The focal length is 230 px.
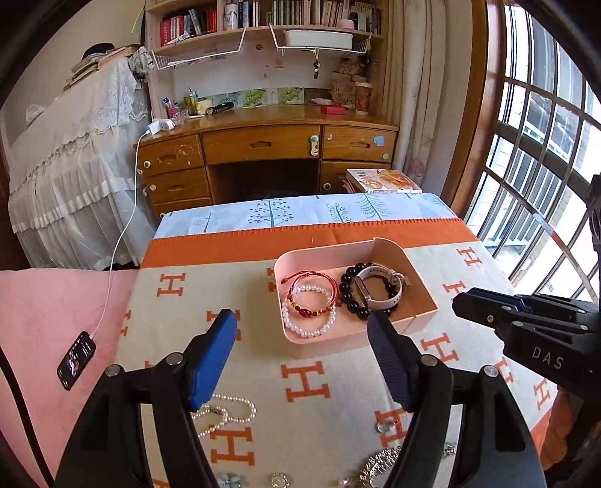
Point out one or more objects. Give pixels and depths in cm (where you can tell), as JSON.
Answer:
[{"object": "bead bracelet", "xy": [308, 313]}, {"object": "cord bracelet", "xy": [314, 287]}, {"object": "pearl necklace", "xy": [225, 413]}, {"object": "pink tray", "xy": [319, 344], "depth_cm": 21.5}, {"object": "watch", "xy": [379, 289], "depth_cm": 30.4}, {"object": "desk", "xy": [262, 142], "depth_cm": 85.1}]

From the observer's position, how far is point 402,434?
0.555ft

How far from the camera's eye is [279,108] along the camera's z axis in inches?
40.92

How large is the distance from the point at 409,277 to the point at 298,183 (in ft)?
3.379

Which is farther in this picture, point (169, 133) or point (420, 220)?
point (169, 133)

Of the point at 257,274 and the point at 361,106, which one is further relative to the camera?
the point at 361,106

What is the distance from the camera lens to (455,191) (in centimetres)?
73.4

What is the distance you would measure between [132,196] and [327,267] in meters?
1.092

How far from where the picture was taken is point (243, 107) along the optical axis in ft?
3.683

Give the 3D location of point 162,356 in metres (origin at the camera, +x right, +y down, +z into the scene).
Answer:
(-0.170, 0.126, 0.231)

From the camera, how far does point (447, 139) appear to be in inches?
27.72

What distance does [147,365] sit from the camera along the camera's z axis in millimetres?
220

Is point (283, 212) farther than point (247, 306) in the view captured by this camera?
Yes

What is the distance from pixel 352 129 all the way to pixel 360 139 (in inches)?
2.44

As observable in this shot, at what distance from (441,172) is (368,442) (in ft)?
3.222

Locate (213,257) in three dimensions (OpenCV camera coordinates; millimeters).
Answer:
(-137, 4, 353)

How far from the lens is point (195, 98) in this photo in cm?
101.7

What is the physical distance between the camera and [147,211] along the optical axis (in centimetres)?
103.8
